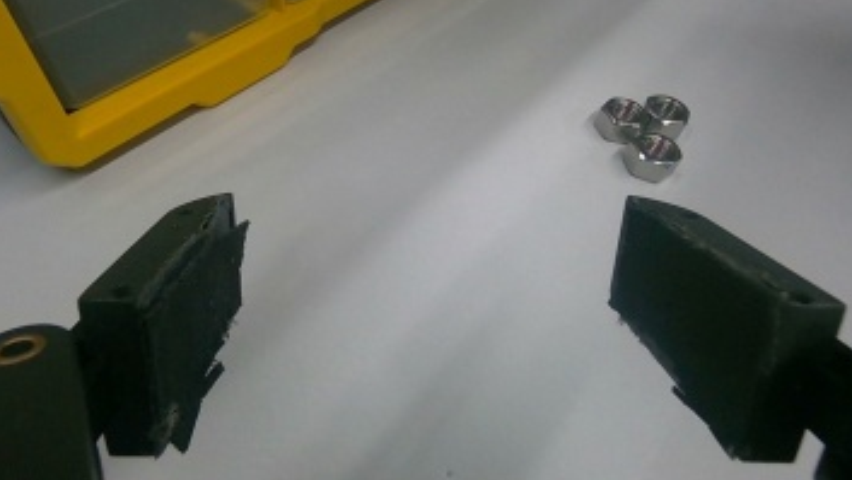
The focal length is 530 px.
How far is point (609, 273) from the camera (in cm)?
21.1
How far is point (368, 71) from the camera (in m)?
0.290
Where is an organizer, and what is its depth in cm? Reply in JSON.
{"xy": [131, 6], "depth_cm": 21.9}
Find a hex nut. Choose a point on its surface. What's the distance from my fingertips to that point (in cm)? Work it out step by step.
Where the fingertips would meet: pixel (426, 228), depth ≈ 11.4 cm
Hex nut: pixel (652, 155), depth ≈ 23.9 cm
Ahead = object depth - fingertip depth = 23.9 - 11.4 = 12.5 cm
Right of the fingertips ≈ 11.5 cm
Down from the fingertips ≈ -2.5 cm
Total distance = √(ahead² + right² + down²) = √(12.5² + 11.5² + (-2.5)²) = 17.2 cm
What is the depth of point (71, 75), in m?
0.214
